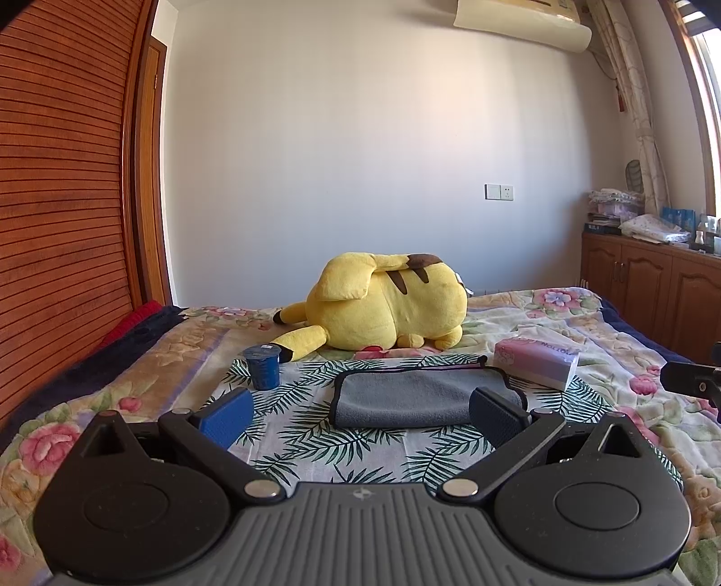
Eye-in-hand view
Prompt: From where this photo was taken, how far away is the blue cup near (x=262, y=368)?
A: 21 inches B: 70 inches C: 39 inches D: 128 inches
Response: A

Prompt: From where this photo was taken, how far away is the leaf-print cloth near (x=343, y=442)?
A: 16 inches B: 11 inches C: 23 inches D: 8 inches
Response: A

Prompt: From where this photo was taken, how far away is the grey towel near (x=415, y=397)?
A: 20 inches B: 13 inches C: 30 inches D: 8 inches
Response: A

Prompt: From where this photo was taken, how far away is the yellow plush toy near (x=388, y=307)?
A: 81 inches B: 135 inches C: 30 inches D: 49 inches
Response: C

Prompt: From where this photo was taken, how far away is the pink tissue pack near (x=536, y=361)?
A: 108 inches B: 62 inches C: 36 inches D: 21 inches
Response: D

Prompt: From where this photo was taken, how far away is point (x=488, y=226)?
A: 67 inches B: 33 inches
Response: A

